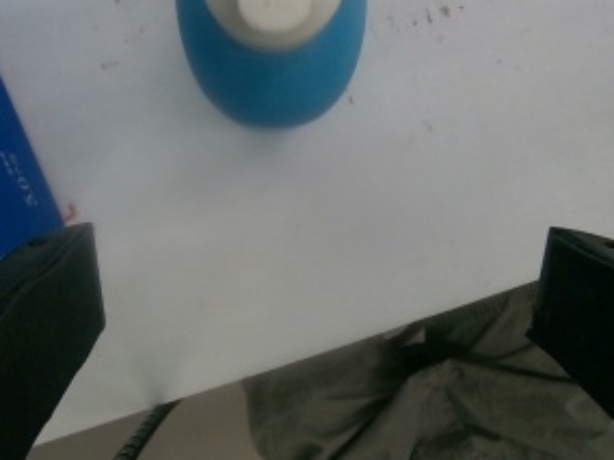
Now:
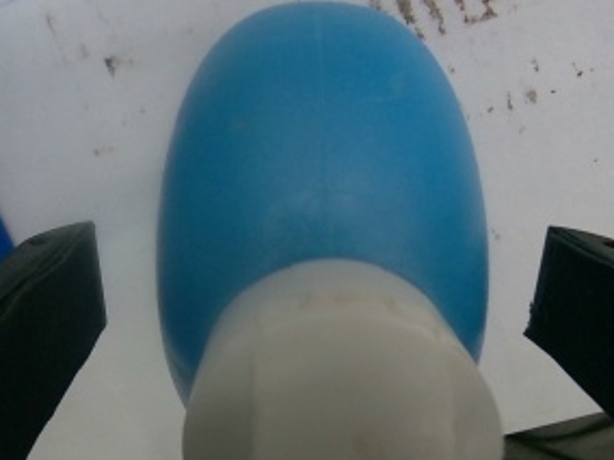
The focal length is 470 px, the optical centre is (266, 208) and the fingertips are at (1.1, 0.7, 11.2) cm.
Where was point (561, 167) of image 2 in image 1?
[473, 68]
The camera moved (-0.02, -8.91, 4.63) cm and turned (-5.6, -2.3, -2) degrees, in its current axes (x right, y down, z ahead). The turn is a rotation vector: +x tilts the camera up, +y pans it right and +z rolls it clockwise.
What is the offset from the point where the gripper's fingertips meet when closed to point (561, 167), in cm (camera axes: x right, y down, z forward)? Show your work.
In image 1: (473, 68)
Lens distortion: small
Without the rotation = (473, 68) rotated by (5.6, 2.3, 2) degrees = (510, 21)
Shift in y = 21 - 167 = -146 px
Pixels from centre = 21 - 208 = -187 px
Depth = (focal length · move down - pixels from centre · move ahead) / shift = (470 · (-8.91) - (-187) · 4.63) / (-146) = (-4187.7 - (-865.81)) / (-146) = -3321.89 / (-146) = 22.8 cm
Right of the camera ≈ 14.5 cm
Down from the camera ≈ -2.0 cm
From the fingertips = (right, down, depth) - fingertips = (14.5, -2.0, 22.8) - (1.1, 0.7, 11.2) = (13.4, -2.7, 11.6) cm
Would closing now pinch that exact spot? no
